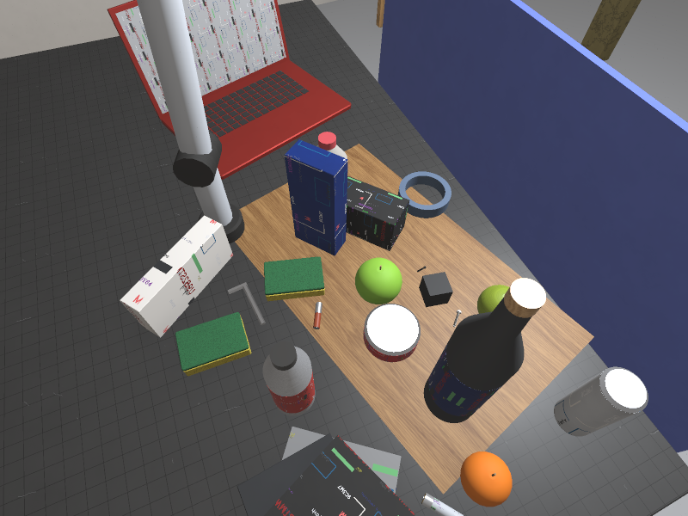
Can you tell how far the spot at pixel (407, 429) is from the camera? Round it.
58 cm
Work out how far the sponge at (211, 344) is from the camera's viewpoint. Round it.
62 cm
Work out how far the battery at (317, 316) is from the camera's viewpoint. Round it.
67 cm
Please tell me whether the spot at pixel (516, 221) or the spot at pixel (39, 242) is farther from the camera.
The spot at pixel (516, 221)
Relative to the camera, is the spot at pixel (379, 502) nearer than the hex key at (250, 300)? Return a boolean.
True
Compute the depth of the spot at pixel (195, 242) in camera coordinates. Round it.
65 cm
